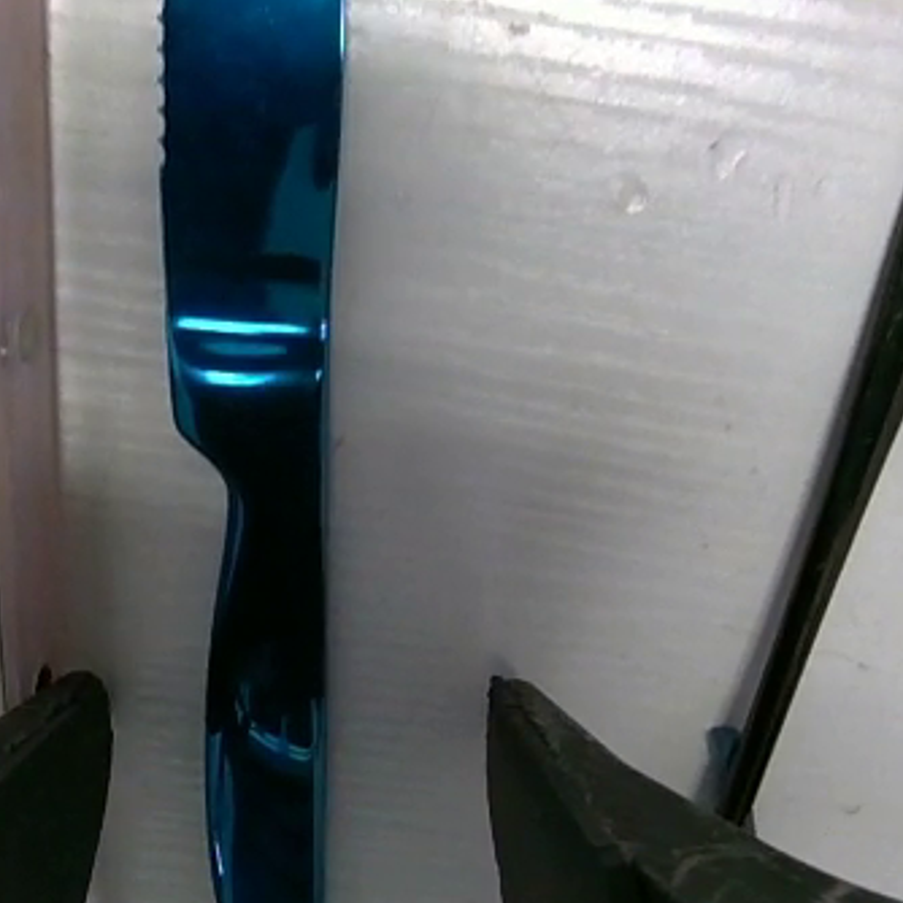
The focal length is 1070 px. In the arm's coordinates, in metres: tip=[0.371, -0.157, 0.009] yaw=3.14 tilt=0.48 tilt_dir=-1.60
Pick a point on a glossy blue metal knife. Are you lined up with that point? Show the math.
Glossy blue metal knife: pixel (252, 17)
Where the gripper would land: (292, 700)
Gap right in the picture ~ -0.002 m
Gap up in the picture ~ 0.085 m
Picture right, in the arm's axes = (cos(yaw), sin(yaw)) = (cos(3.14), sin(3.14)) = (-1.000, 0.002)
Picture up, in the arm's axes = (-sin(yaw), cos(yaw)) = (-0.002, -1.000)
Move = gap right * picture right + gap up * picture up = -0.002 * (-1.000, 0.002) + 0.085 * (-0.002, -1.000) = (0.002, -0.085) m
Target = tip + move = (0.371, -0.157) + (0.002, -0.085) = (0.373, -0.242) m
Distance to move = sqrt(0.002**2 + (-0.085)**2) = 0.085 m
Lined up (within 0.02 m)? 0.085 >= 0.02, so no
